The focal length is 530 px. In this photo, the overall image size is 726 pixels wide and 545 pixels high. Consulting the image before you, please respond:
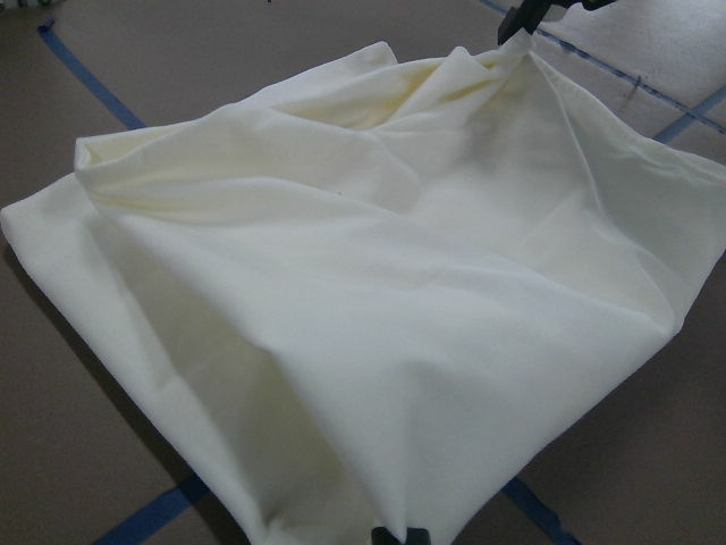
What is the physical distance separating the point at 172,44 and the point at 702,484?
0.427 m

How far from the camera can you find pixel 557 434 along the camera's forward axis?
202 millimetres

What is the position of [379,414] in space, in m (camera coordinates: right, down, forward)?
(0.005, 0.046, 0.173)

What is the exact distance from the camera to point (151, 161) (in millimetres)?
258

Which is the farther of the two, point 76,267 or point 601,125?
point 601,125

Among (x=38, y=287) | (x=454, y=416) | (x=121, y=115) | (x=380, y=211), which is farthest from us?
(x=121, y=115)

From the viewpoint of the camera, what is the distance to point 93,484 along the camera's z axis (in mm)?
186

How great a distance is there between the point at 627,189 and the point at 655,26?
374 mm

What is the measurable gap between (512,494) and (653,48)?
52.5 centimetres

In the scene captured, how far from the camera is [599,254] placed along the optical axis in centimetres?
29.6

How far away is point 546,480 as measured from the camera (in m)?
0.214

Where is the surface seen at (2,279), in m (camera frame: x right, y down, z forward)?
(-0.162, 0.002, 0.237)

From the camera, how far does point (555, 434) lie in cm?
20.1

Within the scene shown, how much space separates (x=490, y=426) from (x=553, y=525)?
53mm

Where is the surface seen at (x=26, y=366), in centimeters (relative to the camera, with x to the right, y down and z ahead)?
(-13.5, 3.6, 21.2)

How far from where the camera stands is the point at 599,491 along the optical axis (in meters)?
0.214

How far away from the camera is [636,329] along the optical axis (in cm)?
23.6

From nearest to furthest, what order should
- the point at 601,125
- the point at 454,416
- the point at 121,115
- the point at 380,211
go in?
1. the point at 454,416
2. the point at 380,211
3. the point at 121,115
4. the point at 601,125

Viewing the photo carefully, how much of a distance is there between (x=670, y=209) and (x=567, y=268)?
9.5cm

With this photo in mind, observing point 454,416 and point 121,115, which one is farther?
point 121,115

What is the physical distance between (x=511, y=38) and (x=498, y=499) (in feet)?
0.959

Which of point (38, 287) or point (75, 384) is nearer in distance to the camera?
point (75, 384)

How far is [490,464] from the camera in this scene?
181 mm
